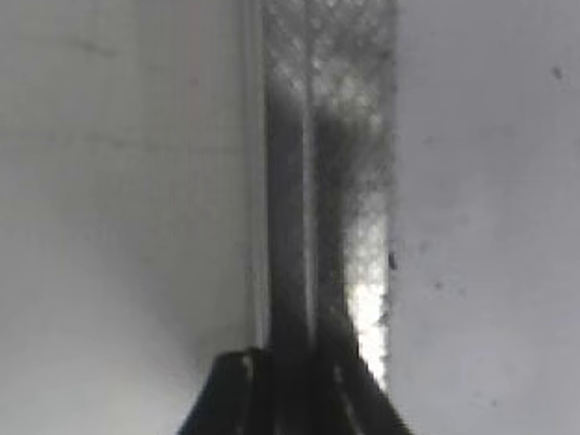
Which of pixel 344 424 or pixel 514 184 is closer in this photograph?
pixel 344 424

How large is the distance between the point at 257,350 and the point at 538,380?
0.141 feet

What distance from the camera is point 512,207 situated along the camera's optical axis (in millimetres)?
126

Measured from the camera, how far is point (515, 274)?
0.422 ft

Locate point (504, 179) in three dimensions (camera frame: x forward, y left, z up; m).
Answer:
(0.124, -0.029, 0.005)

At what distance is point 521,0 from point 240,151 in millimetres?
41

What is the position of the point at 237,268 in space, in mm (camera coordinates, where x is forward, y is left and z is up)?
(121, 7, -7)

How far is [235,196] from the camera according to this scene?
0.387 ft

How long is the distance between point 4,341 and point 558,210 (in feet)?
0.251

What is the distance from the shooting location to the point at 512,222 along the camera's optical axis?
12.6cm

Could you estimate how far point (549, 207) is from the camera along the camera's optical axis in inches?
5.01

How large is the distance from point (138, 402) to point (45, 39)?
50 millimetres

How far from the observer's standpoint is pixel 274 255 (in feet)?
0.393

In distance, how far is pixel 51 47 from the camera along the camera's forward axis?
0.354ft

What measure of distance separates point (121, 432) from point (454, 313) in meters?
0.049

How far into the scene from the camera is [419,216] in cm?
12.3

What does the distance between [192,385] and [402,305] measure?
0.101ft

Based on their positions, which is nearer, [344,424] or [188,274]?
[344,424]

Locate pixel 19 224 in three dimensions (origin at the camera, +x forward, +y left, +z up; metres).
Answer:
(0.114, 0.034, -0.001)

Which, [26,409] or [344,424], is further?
[26,409]

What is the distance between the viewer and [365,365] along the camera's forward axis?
0.377 ft
